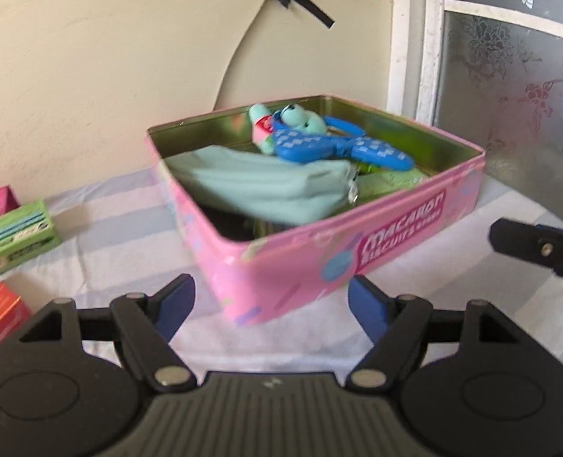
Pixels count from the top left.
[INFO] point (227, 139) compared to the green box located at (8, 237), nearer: The green box located at (8, 237)
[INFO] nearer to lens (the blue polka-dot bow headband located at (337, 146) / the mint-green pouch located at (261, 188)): The mint-green pouch
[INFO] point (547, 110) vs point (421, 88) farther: Point (421, 88)
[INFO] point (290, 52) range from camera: 0.46 m
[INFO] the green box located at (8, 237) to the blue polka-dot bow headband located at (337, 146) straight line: 0.36 m
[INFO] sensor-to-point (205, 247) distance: 0.22 m
